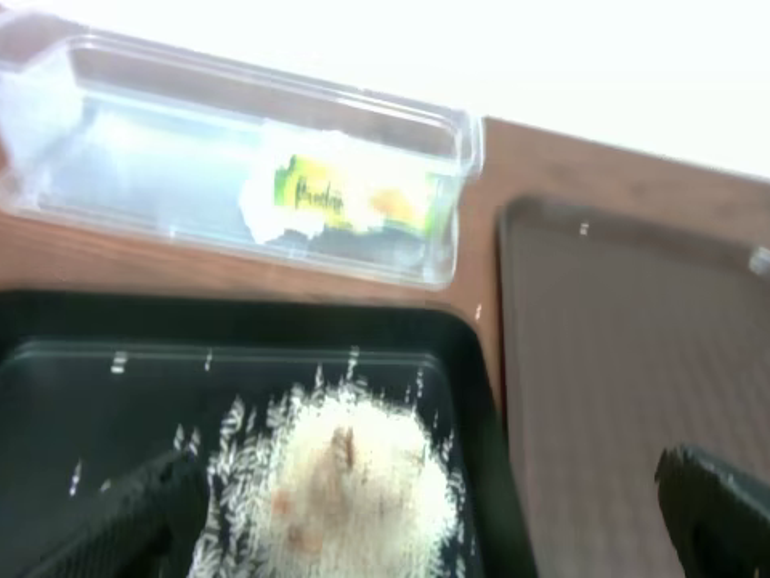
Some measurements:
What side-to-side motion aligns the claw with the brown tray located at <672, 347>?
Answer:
Right by 0.190 m.
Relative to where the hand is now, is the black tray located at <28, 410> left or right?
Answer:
Left.
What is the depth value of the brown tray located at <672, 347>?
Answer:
0.405 m.
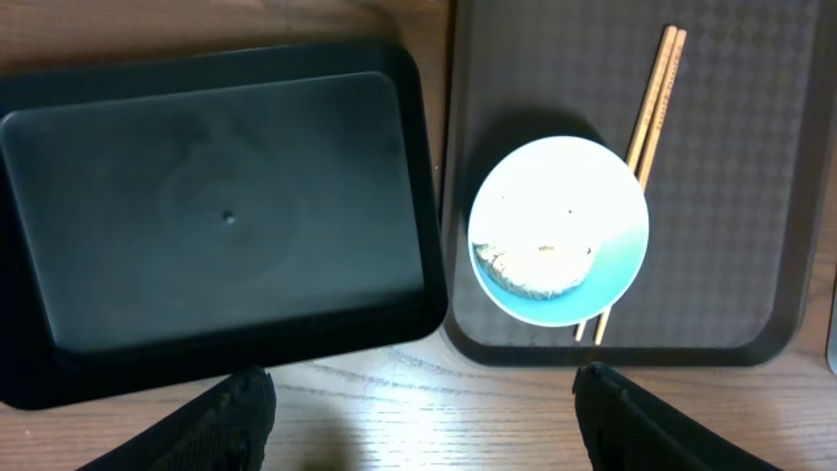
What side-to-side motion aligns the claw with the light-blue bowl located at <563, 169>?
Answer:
Right by 0.096 m.
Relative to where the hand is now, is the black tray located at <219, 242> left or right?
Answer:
Left.
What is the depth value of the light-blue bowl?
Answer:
0.286 m.
